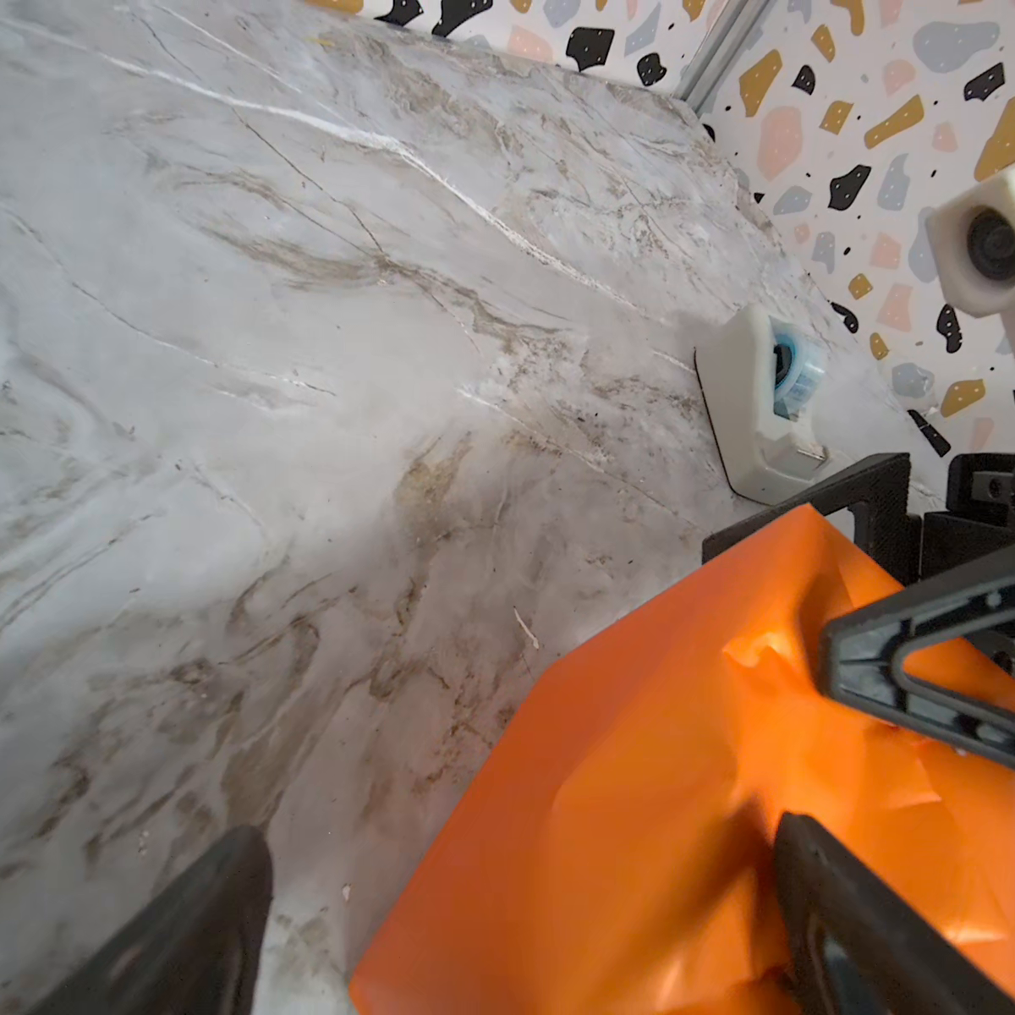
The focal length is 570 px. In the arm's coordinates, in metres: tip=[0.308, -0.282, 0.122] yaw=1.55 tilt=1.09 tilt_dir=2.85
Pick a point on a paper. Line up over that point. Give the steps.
Paper: at (646, 835)
Where the gripper would land: (367, 875)
Error right in the picture ~ 0.018 m
Error up in the picture ~ 0.001 m
Picture right, in the arm's axes = (cos(yaw), sin(yaw)) = (cos(1.55), sin(1.55)) = (0.021, 1.000)
Picture up, in the arm's axes = (-sin(yaw), cos(yaw)) = (-1.000, 0.021)
Move = error right * picture right + error up * picture up = 0.018 * (0.021, 1.000) + 0.001 * (-1.000, 0.021) = (-0.001, 0.018) m
Target = tip + move = (0.308, -0.282) + (-0.001, 0.018) = (0.307, -0.264) m
Distance to move = sqrt((-0.001)**2 + 0.018**2) = 0.018 m
Already lined up (within 0.02 m)? 0.018 < 0.02, so yes
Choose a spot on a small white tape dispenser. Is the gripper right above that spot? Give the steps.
Small white tape dispenser: at (769, 395)
Where the gripper would land: (367, 875)
Error right in the picture ~ 0.204 m
Error up in the picture ~ 0.240 m
Picture right, in the arm's axes = (cos(yaw), sin(yaw)) = (cos(1.55), sin(1.55)) = (0.021, 1.000)
Picture up, in the arm's axes = (-sin(yaw), cos(yaw)) = (-1.000, 0.021)
Move = error right * picture right + error up * picture up = 0.204 * (0.021, 1.000) + 0.240 * (-1.000, 0.021) = (-0.236, 0.209) m
Target = tip + move = (0.308, -0.282) + (-0.236, 0.209) = (0.072, -0.073) m
Distance to move = sqrt((-0.236)**2 + 0.209**2) = 0.315 m
Lined up (within 0.02 m)? 0.315 >= 0.02, so no
